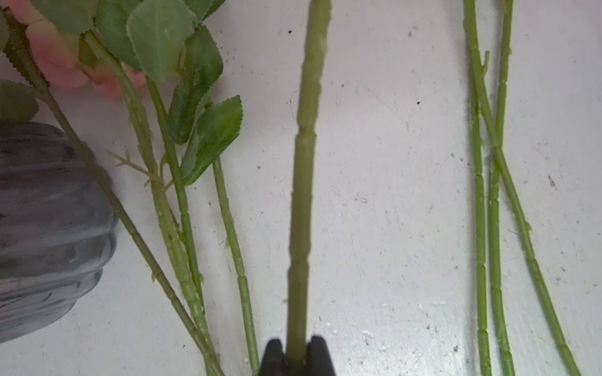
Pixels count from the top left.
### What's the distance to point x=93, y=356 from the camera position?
It's about 0.231 m away.

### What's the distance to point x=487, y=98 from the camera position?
It's about 0.231 m away.

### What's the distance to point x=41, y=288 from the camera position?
It's about 0.164 m away.

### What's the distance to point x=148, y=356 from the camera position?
It's about 0.233 m away.

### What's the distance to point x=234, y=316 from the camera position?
It's about 0.236 m away.

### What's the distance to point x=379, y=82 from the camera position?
It's about 0.238 m away.

